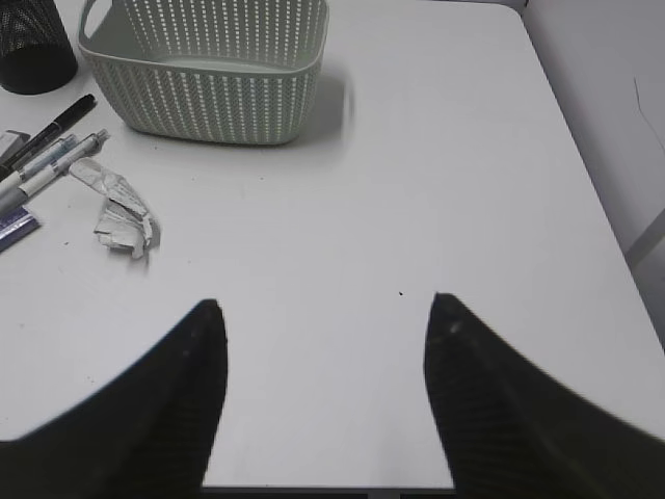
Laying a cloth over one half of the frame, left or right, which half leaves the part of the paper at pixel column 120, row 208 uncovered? right
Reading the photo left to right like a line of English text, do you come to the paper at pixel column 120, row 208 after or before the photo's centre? before
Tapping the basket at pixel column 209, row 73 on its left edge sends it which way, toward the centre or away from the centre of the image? toward the centre
